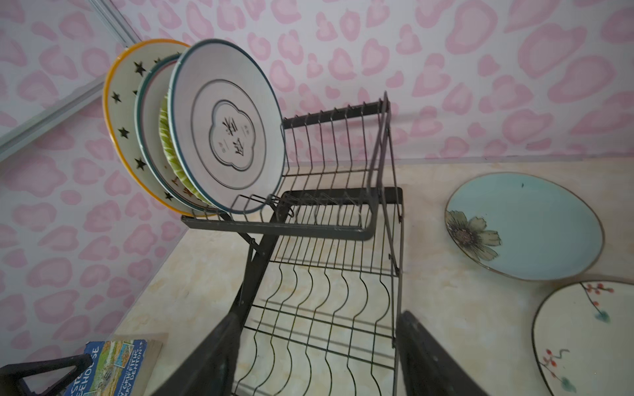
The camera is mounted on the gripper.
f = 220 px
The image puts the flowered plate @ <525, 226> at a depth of 380 mm.
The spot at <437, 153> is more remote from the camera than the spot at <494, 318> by 228 mm.
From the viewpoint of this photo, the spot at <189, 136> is 240 mm away.
